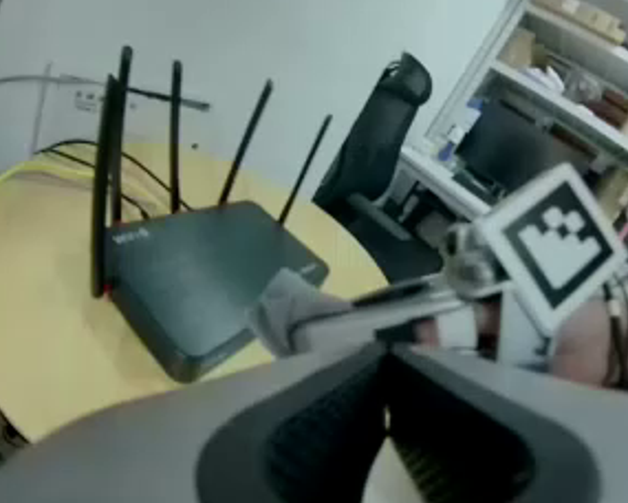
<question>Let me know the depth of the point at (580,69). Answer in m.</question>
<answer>1.597 m.</answer>
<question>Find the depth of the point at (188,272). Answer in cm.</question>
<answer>34.7 cm.</answer>
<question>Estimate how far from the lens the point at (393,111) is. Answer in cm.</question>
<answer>128.4 cm.</answer>
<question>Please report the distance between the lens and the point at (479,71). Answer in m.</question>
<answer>1.671 m.</answer>
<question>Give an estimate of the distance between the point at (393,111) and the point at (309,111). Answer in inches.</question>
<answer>23.2 in.</answer>
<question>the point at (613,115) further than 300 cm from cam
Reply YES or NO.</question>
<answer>NO.</answer>
